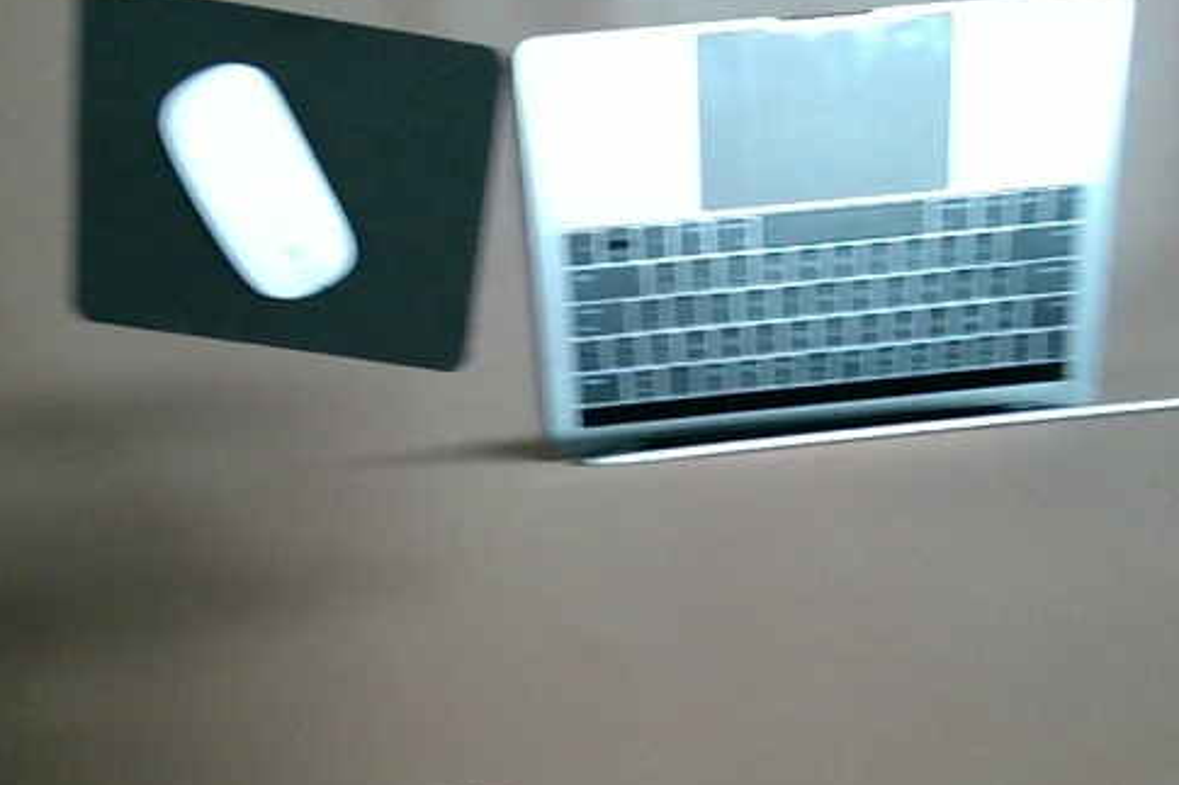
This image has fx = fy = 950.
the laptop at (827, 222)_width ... 208 mm
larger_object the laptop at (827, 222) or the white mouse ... the laptop
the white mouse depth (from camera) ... 445 mm
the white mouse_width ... 61 mm
